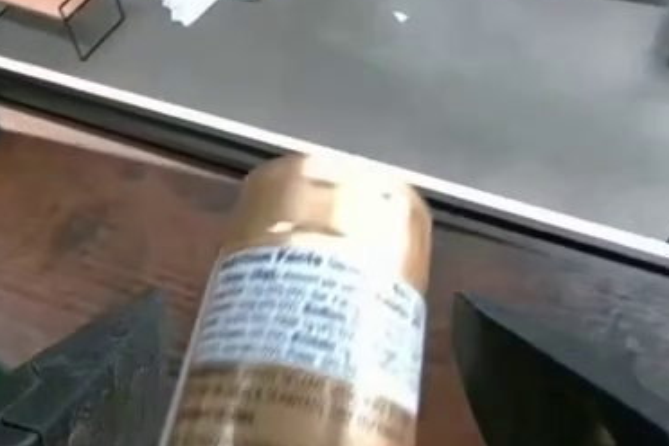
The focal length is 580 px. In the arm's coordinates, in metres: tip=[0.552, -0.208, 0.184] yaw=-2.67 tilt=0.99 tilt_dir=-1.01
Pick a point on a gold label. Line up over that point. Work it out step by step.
Gold label: at (313, 335)
Spot straight below the gripper: (317, 311)
Gap right in the picture ~ -0.001 m
Gap up in the picture ~ -0.012 m
Picture right, in the arm's axes = (cos(yaw), sin(yaw)) = (cos(-2.67), sin(-2.67)) = (-0.891, -0.454)
Picture up, in the arm's axes = (-sin(yaw), cos(yaw)) = (0.454, -0.891)
Move = gap right * picture right + gap up * picture up = -0.001 * (-0.891, -0.454) + (-0.012) * (0.454, -0.891) = (-0.005, 0.011) m
New position = tip + move = (0.552, -0.208) + (-0.005, 0.011) = (0.547, -0.197) m
Length of the move = sqrt((-0.005)**2 + 0.011**2) = 0.012 m
Lined up before moving (within 0.02 m)? 0.012 < 0.02, so yes
